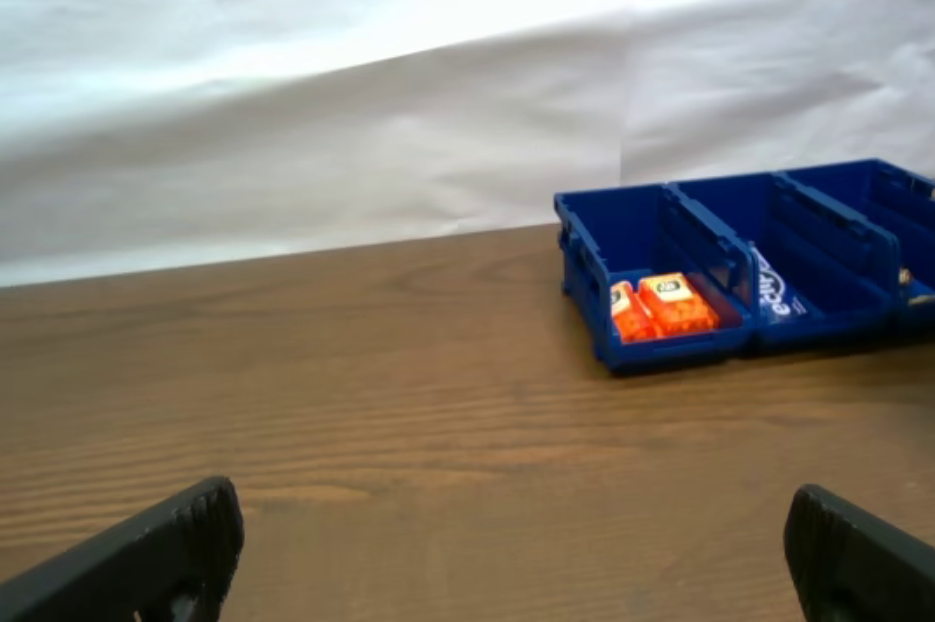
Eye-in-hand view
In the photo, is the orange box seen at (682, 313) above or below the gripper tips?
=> In the photo, the orange box seen at (682, 313) is above the gripper tips.
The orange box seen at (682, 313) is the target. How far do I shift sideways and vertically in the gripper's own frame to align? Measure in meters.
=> To line the gripper up with the orange box seen at (682, 313) in its own frame, it should move 0.108 m right and 0.107 m down.
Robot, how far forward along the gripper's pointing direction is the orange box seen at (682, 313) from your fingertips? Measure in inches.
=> 11.5 in along the approach axis.
